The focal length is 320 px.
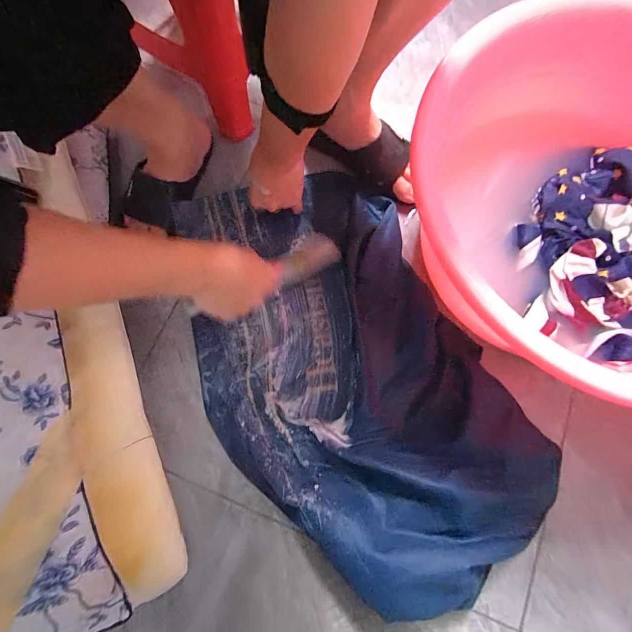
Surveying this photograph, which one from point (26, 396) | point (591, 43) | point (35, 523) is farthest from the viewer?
point (591, 43)

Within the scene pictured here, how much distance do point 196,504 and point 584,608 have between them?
0.52m

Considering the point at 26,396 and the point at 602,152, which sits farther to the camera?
the point at 602,152

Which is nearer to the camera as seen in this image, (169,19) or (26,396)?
(26,396)

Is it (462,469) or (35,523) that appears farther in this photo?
(462,469)

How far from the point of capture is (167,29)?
435mm

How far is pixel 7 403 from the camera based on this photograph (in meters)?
0.32

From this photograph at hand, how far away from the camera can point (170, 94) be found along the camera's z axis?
16.76 inches

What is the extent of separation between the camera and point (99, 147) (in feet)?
1.67

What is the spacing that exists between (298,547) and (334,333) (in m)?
0.29

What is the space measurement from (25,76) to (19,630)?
473 mm

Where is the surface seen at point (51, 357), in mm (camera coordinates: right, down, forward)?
(-284, 45, 350)

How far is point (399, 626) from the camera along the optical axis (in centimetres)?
40.1

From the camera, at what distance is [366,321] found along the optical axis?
0.48m

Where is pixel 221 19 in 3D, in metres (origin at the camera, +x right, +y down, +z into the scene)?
(-0.125, -0.393, 0.437)

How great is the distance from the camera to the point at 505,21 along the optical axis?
34.8 cm

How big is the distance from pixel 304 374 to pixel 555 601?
1.421 ft

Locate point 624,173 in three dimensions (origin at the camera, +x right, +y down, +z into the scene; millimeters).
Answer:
(425, -195, 445)

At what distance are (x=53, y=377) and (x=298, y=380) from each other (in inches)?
11.23

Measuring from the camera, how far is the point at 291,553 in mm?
421

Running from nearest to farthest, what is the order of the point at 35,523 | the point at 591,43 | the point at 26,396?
the point at 35,523 → the point at 26,396 → the point at 591,43

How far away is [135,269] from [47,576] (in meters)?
0.28

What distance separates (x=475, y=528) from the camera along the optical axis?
1.229 ft
